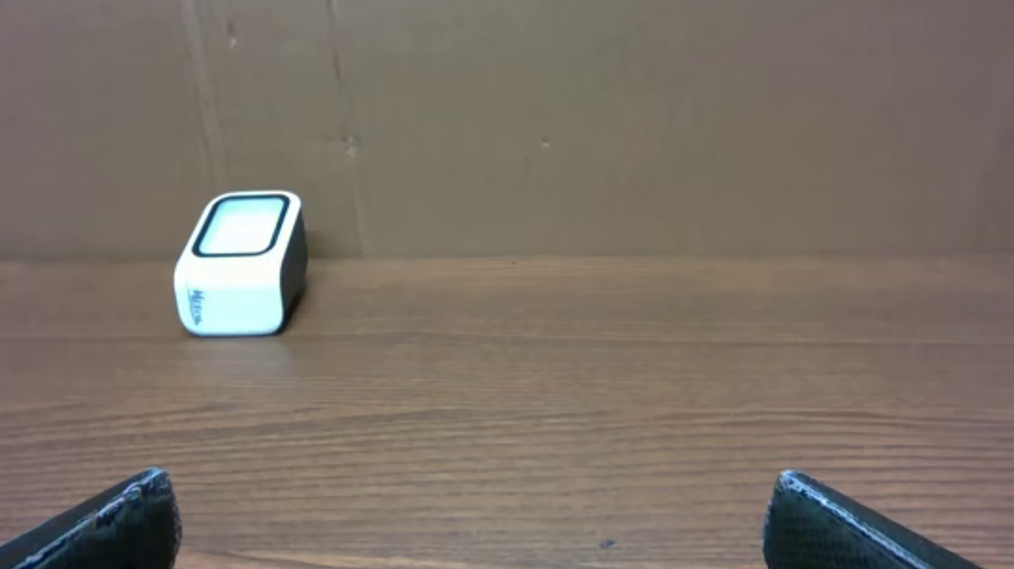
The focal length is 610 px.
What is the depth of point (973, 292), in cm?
53.5
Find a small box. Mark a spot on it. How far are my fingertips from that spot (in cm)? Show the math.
Where the fingertips would meet: at (466, 504), depth ≈ 9.5 cm
Small box: at (241, 265), depth ≈ 49.7 cm
Ahead = object depth - fingertip depth = 49.7 - 9.5 = 40.2 cm
Right of the fingertips ≈ -18.5 cm
Down from the fingertips ≈ -4.7 cm
Distance = √(ahead² + right² + down²) = √(40.2² + (-18.5)² + (-4.7)²) = 44.5 cm
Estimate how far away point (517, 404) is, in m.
0.417
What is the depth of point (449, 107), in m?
0.592
